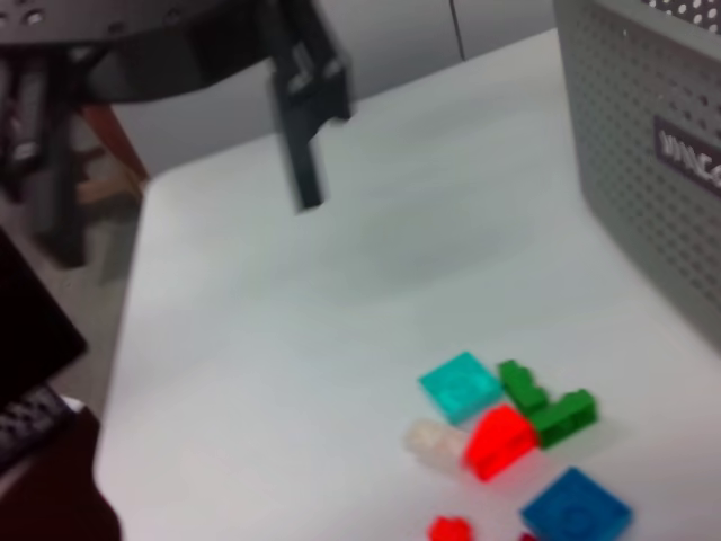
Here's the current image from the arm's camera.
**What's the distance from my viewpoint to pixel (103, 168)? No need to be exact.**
246 cm

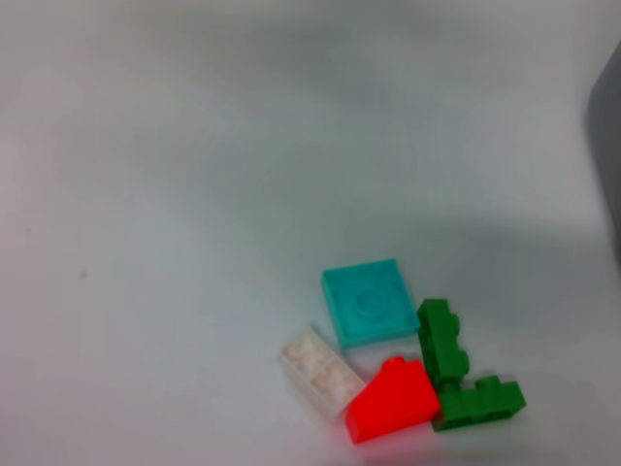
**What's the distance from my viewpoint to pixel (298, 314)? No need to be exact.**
24 cm

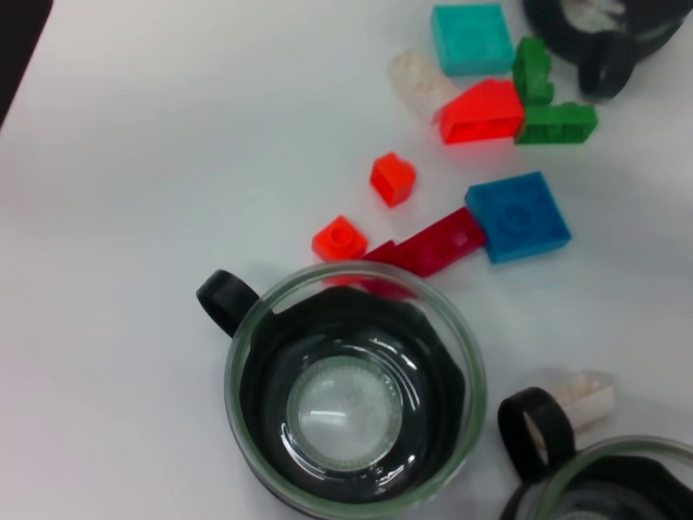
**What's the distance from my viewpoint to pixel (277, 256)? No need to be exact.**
25 cm

